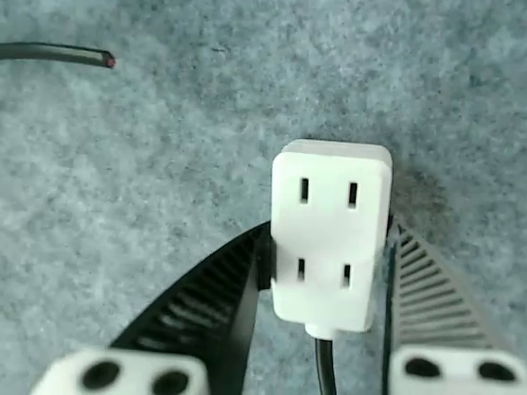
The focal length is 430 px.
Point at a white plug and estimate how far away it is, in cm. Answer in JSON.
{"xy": [331, 186], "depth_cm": 10.7}
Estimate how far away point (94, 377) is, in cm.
7.3
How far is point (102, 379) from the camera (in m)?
0.073
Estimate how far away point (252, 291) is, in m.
0.105
